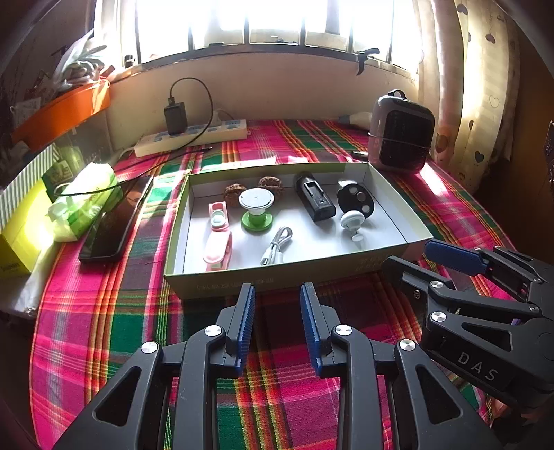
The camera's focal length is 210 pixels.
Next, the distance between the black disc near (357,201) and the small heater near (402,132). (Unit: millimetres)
about 168 millimetres

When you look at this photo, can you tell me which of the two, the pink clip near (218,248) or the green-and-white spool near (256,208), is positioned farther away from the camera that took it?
the green-and-white spool

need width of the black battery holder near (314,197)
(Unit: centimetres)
about 2.7 centimetres

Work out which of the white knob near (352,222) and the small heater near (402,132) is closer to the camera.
the white knob

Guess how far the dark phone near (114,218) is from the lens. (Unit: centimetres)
about 22.1 centimetres

